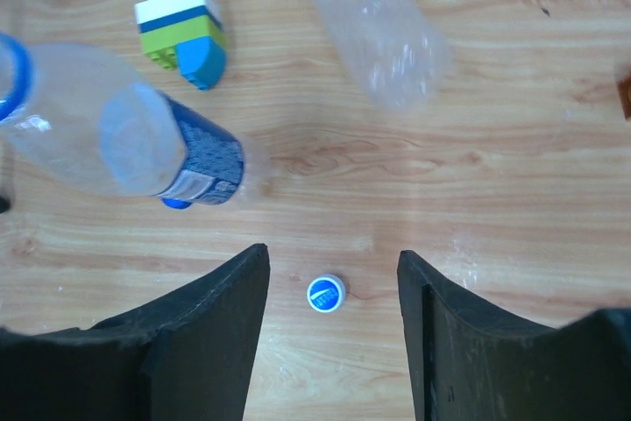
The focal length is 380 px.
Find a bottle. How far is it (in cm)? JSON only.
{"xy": [116, 139], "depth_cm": 15.6}
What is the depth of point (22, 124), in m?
0.13
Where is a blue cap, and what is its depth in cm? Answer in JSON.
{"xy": [8, 105], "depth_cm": 12.2}
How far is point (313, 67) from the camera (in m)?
0.34
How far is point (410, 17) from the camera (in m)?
0.33
